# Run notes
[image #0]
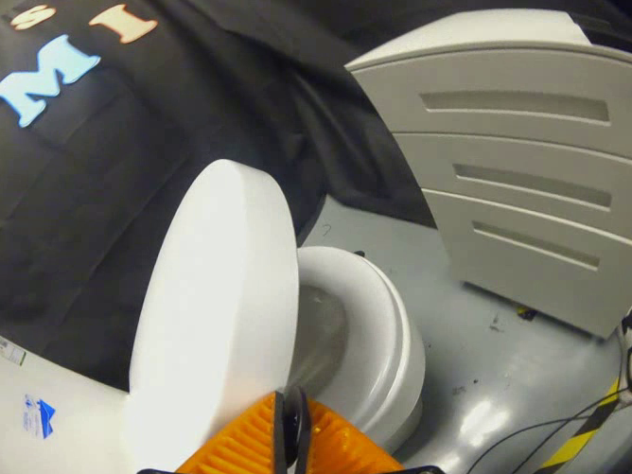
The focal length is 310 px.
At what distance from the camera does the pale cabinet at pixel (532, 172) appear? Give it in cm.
28.8cm
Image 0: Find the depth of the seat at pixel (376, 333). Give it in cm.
27.1cm
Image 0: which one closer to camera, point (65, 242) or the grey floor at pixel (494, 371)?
the grey floor at pixel (494, 371)
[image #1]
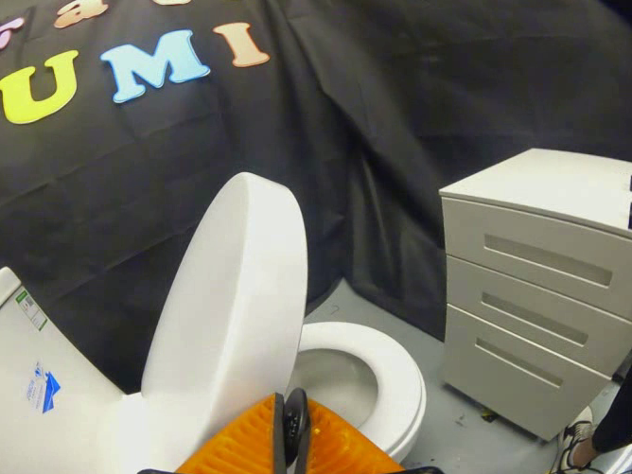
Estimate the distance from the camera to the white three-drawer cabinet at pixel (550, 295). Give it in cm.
34.9cm
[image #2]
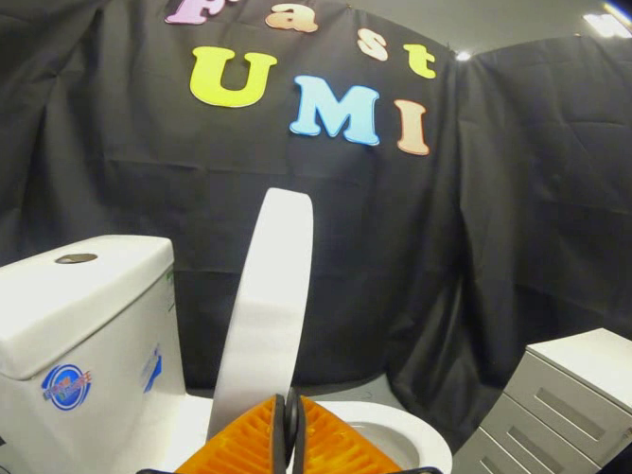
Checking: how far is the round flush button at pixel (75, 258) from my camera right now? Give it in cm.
24.7cm
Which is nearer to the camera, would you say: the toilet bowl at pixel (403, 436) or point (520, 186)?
the toilet bowl at pixel (403, 436)
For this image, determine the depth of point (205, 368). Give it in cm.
97.4cm
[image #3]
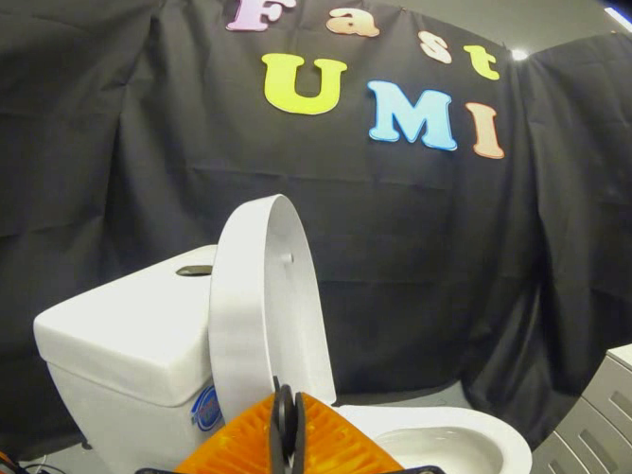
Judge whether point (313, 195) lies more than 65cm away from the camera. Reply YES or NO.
YES
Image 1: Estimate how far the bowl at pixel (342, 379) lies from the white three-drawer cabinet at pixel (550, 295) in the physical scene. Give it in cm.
35.7cm
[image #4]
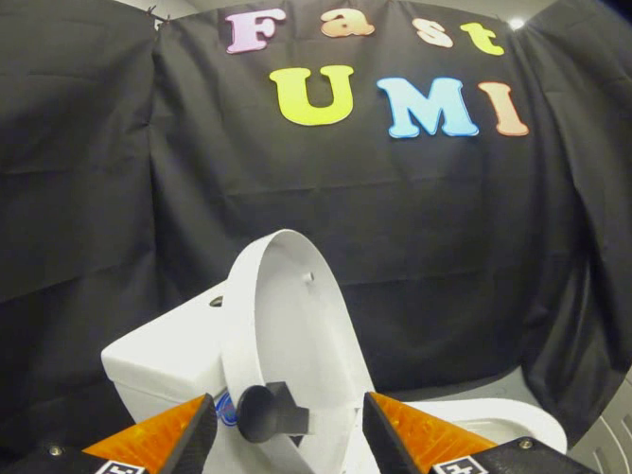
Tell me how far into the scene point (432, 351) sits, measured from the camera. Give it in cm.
105.0cm
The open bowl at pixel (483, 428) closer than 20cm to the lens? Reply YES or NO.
NO
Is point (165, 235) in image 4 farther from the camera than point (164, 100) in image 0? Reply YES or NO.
YES
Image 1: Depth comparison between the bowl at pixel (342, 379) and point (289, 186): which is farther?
point (289, 186)
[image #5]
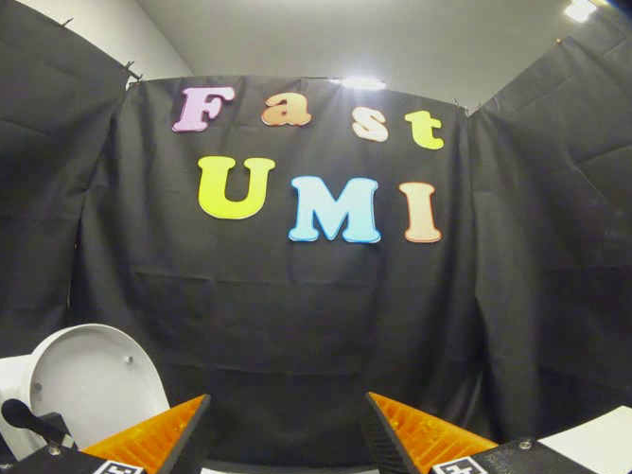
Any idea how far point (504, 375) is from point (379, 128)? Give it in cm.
135.9cm
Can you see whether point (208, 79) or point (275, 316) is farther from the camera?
point (208, 79)
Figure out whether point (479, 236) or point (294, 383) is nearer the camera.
point (294, 383)
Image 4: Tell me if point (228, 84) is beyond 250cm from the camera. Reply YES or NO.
NO
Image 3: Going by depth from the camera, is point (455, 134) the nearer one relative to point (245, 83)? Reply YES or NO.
NO
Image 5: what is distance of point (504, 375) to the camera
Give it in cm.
82.4cm
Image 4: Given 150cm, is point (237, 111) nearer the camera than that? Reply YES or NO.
YES
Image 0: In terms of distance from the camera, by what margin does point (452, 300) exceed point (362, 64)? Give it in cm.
36.5cm
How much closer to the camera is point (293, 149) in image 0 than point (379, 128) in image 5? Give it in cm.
28.0cm
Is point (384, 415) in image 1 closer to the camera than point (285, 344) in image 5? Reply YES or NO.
YES
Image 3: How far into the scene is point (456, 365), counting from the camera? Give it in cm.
116.2cm
